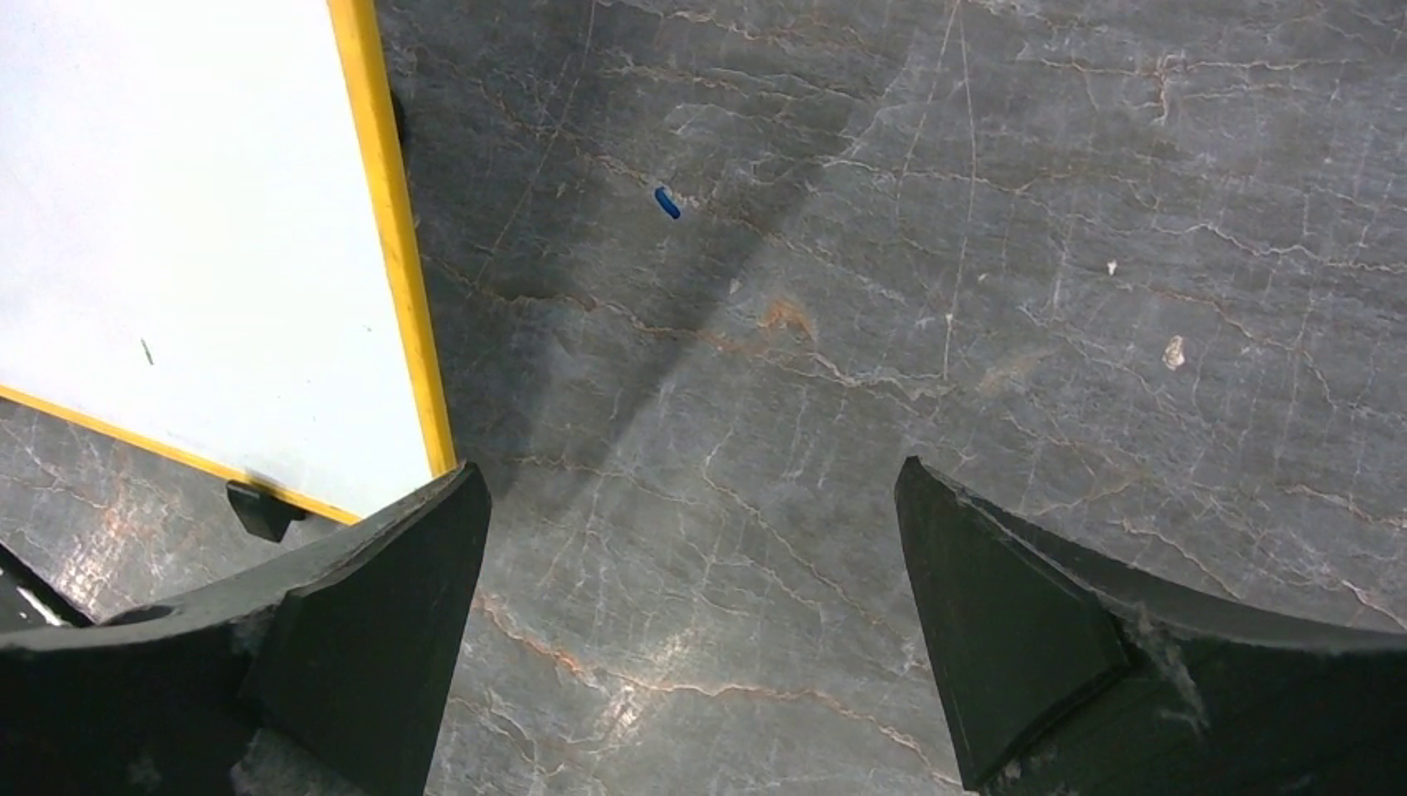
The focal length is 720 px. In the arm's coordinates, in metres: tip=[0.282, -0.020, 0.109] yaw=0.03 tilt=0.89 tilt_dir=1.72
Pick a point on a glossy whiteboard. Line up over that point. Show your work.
Glossy whiteboard: at (218, 327)
Spot straight below the gripper: (736, 446)
Offset right in the image ≈ -0.137 m
Offset up in the image ≈ 0.036 m
Image right, in the arm's axes = (cos(yaw), sin(yaw)) = (cos(0.03), sin(0.03)) = (1.000, 0.030)
Image up, in the arm's axes = (-sin(yaw), cos(yaw)) = (-0.030, 1.000)
Move = offset right × image right + offset up × image up = -0.137 × (1.000, 0.030) + 0.036 × (-0.030, 1.000) = (-0.138, 0.032) m
Goal = tip + move = (0.282, -0.020) + (-0.138, 0.032) = (0.144, 0.012) m
Length of the move = √((-0.138)² + 0.032²) = 0.142 m
Lined up to begin with (within 0.02 m)? 0.142 ≥ 0.02, so no
